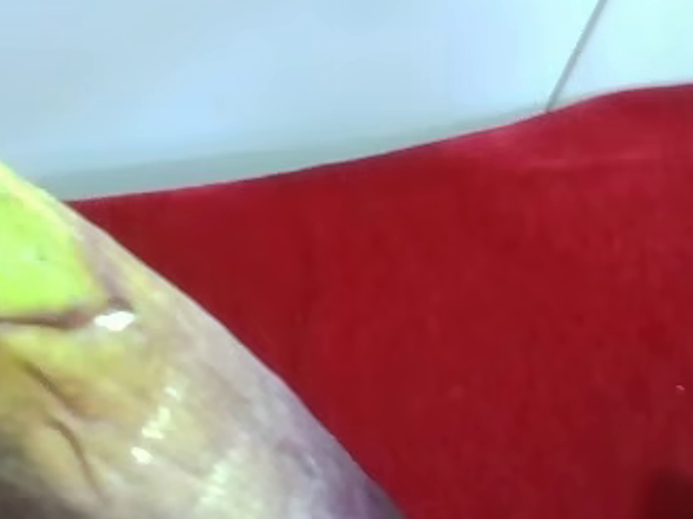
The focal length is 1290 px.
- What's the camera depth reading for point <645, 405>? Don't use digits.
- Forty-seven centimetres.
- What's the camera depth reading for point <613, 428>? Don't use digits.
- Forty-seven centimetres.
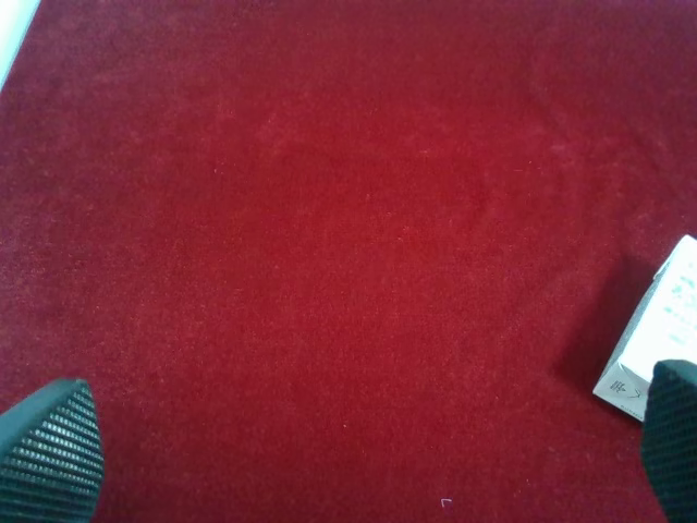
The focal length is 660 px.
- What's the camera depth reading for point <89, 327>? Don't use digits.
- Forty centimetres.
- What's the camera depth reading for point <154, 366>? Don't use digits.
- Thirty-nine centimetres.
